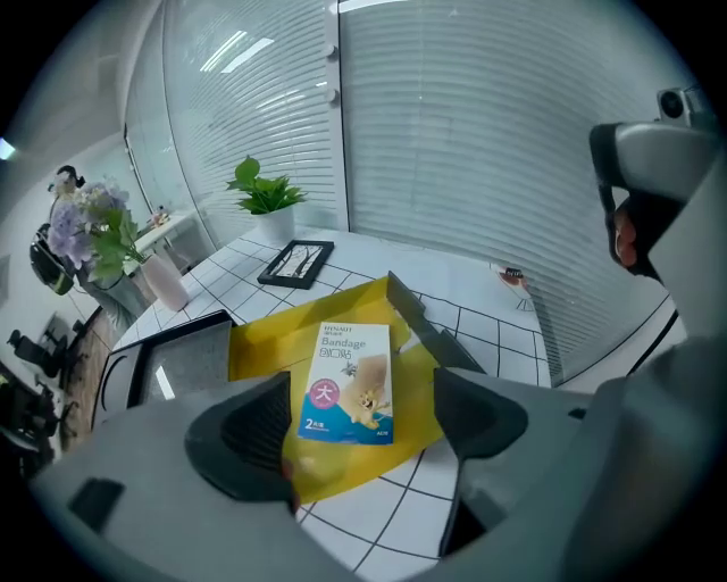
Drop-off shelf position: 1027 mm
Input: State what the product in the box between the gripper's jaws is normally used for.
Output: Covering small wounds
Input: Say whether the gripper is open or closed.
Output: The gripper is open.
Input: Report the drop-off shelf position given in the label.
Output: The drop-off shelf position is 1027 mm.
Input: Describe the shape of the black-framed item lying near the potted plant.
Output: It is a flat rectangle.
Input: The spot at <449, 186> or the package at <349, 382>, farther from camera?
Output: the spot at <449, 186>
